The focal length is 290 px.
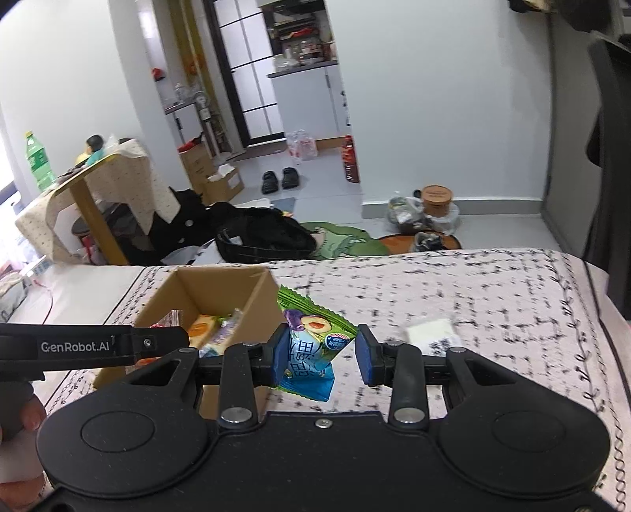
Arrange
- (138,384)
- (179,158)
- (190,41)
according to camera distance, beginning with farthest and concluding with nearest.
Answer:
(190,41), (179,158), (138,384)

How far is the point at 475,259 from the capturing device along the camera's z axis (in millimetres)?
370

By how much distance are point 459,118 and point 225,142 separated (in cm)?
257.9

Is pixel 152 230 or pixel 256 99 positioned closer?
pixel 152 230

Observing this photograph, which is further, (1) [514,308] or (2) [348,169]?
(2) [348,169]

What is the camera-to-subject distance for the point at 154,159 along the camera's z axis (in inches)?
56.80

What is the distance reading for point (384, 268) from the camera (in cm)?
40.3

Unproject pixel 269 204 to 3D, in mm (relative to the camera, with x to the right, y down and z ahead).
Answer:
(-321, -335, 1715)

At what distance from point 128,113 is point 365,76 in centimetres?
129.7

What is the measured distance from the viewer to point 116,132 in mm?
1301

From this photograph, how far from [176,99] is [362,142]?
88.69 inches

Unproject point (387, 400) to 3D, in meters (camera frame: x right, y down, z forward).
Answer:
(0.061, 0.135, 0.258)

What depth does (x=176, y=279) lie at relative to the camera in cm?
36.4

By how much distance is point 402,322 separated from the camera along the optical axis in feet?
1.07

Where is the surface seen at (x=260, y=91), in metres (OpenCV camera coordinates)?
(-0.657, -1.737, 2.634)

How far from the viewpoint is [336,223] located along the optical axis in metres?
1.43

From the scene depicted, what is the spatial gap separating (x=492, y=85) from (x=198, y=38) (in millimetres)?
2945

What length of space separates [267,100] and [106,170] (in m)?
2.12

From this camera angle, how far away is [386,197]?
1352mm

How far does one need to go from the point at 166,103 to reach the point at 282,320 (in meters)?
2.92

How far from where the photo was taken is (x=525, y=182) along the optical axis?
3.623 feet

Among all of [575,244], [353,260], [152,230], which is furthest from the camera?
[152,230]

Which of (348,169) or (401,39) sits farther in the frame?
(348,169)
